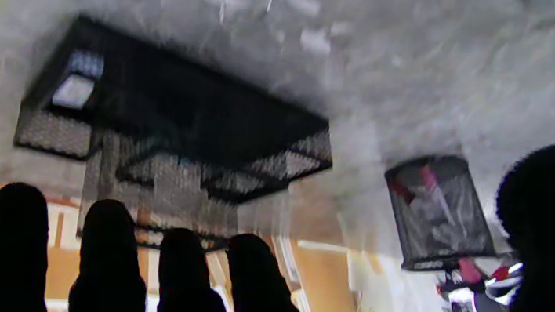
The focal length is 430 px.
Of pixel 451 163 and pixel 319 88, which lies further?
pixel 451 163

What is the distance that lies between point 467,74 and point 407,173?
173 mm

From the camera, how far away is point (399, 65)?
0.29m

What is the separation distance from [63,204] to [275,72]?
1.072 feet

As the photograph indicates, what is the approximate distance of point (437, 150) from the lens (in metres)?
0.44

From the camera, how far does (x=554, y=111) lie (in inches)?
14.82

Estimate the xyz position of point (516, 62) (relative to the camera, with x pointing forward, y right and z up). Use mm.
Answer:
(301, 155, 63)

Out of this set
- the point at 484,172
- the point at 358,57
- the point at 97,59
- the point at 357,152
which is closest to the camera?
the point at 97,59

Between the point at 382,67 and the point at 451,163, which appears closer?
the point at 382,67

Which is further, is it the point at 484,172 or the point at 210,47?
the point at 484,172

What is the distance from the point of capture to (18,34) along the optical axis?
221 mm

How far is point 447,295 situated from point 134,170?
1016 mm

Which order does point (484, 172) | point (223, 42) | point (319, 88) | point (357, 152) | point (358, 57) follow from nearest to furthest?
point (223, 42), point (358, 57), point (319, 88), point (357, 152), point (484, 172)

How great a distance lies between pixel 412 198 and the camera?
466 millimetres

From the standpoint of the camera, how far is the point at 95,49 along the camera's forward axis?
0.22 m

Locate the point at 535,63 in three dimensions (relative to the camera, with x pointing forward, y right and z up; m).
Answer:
(0.306, 0.169, 0.062)

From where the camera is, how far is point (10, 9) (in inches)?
7.96

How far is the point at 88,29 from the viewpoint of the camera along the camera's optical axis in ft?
0.69

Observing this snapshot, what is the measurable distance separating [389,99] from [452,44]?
6.7cm

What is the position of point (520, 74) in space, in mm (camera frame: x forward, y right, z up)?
(317, 165, 57)

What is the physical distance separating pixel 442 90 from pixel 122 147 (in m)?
0.23

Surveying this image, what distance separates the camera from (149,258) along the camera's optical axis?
519 millimetres

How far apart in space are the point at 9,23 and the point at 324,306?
659 millimetres
